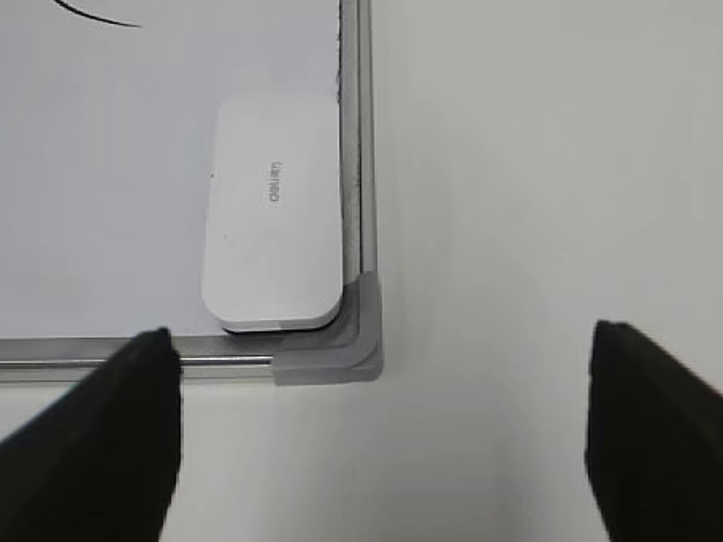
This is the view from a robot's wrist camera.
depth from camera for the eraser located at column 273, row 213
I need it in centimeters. roughly 37.7cm
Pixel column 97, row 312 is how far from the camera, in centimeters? roughly 35.3cm
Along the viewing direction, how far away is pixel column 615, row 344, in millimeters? roughly 110mm
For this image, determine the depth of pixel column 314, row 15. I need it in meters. roughly 0.454m
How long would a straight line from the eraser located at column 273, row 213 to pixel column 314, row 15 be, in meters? roughly 0.146m
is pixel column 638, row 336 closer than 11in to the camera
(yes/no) yes
